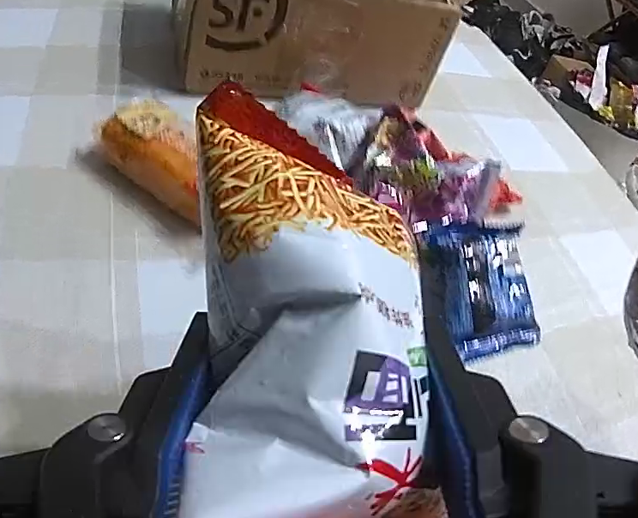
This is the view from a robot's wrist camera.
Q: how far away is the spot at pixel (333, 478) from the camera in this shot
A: About 87 millimetres.
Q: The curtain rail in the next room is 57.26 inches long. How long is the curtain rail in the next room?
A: The curtain rail is 57.26 inches long.
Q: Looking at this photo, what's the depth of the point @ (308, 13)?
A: That's 373 millimetres.
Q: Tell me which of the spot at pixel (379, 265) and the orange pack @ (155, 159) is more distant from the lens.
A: The orange pack @ (155, 159) is farther.
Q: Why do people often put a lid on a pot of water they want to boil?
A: A lid keeps heat in, so the water boils sooner.
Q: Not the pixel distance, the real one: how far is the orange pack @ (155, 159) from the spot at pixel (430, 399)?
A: Estimated: 265 millimetres.
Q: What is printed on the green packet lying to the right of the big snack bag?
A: That packet is blue, not green, with white markings.
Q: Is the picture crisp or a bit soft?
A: A bit soft and blurry.
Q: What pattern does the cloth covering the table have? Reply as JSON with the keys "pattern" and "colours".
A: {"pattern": "checked", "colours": ["white", "beige"]}
